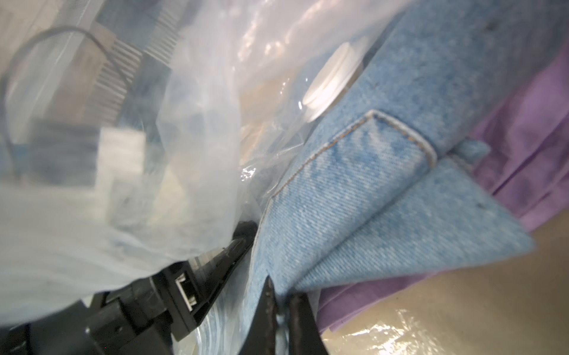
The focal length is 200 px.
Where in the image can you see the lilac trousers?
(523, 138)

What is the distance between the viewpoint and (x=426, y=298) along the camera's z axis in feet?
0.493

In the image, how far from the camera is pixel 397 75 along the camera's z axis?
66mm

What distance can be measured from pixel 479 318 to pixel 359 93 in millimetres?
163

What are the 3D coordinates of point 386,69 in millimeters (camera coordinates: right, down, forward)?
(36, -34, 69)

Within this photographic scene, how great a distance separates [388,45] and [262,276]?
99 mm

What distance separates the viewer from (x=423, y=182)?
0.067 metres

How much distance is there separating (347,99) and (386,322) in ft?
0.574

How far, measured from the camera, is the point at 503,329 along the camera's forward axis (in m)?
0.122

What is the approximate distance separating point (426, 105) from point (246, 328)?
0.348ft

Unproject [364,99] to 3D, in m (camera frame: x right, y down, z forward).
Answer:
(0.029, -0.025, 0.070)

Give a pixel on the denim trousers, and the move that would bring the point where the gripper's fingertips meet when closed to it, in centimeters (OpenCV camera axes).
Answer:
(354, 184), offset (2.5, -4.8, -2.6)

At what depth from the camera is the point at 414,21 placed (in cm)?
6.8

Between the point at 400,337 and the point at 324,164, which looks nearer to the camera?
the point at 324,164

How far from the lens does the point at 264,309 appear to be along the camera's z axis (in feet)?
0.237

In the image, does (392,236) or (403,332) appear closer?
(392,236)

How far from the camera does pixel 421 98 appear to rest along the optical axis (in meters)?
0.061

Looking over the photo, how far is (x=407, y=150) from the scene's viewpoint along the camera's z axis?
0.061 metres

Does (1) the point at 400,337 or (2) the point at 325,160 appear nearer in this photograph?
(2) the point at 325,160
